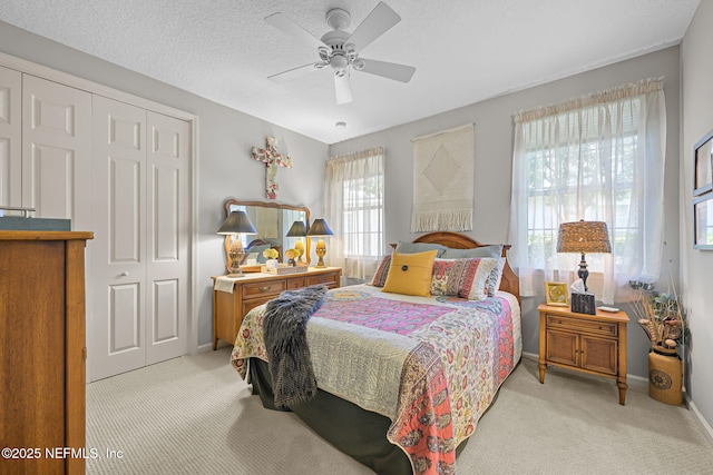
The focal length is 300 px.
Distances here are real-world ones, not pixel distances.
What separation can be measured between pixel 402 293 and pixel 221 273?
2.12 meters

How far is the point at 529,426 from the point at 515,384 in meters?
0.59

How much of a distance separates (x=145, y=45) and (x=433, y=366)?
3.12 meters

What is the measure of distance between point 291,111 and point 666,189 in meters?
3.62

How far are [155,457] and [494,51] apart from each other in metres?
3.62

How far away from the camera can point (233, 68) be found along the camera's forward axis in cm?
271

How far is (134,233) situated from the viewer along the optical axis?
2807 millimetres

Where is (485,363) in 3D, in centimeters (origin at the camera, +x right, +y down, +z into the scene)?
(84, 82, 195)

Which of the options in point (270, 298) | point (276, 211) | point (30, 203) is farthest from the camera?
point (276, 211)

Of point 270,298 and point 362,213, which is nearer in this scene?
point 270,298

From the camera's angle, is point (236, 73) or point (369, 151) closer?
point (236, 73)

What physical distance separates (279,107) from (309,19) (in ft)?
4.89

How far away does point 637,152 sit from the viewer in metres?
2.44

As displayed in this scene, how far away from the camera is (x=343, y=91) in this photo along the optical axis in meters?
2.37

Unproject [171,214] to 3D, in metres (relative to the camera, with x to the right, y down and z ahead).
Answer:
(-1.89, -0.24, 3.06)

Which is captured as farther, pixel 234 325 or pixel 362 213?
pixel 362 213

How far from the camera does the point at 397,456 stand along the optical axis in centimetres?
146

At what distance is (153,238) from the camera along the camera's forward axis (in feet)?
9.62

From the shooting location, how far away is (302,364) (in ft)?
5.91

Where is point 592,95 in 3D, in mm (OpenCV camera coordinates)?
(2067, -1251, 2639)

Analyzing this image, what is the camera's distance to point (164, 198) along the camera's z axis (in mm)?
3008

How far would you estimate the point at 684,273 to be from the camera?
7.21 ft

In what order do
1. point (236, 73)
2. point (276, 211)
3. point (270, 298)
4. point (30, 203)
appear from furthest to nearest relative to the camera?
1. point (276, 211)
2. point (270, 298)
3. point (236, 73)
4. point (30, 203)
